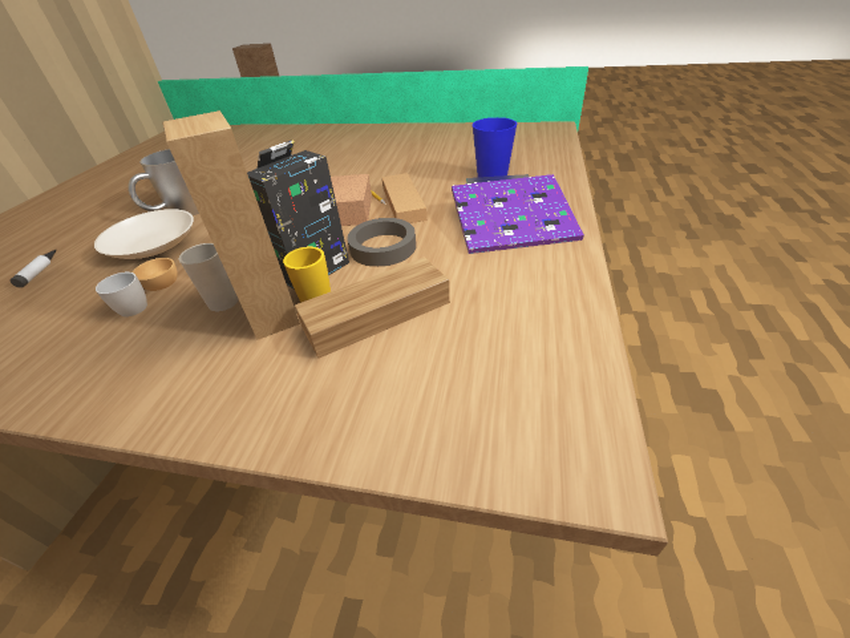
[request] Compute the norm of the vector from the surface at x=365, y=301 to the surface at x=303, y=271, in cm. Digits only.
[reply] 8.3
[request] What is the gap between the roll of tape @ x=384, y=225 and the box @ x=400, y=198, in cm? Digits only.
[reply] 1.9
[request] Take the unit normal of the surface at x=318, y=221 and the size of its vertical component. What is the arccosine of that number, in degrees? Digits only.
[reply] 90
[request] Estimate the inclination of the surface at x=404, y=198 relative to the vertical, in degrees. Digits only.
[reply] 90
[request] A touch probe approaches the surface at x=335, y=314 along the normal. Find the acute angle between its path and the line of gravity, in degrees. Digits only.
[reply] 0
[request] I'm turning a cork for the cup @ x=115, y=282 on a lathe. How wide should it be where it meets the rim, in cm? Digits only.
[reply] 4.3
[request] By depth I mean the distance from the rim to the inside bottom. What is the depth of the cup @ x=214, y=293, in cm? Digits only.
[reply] 7.1
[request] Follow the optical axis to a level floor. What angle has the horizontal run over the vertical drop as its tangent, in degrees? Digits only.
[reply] 49
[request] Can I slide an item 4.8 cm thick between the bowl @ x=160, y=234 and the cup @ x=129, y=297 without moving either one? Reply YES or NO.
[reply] YES
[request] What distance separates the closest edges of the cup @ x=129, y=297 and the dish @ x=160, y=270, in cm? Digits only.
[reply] 1.0
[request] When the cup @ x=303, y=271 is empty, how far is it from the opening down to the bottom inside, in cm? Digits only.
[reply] 6.1
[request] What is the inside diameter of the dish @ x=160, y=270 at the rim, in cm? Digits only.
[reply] 5.1
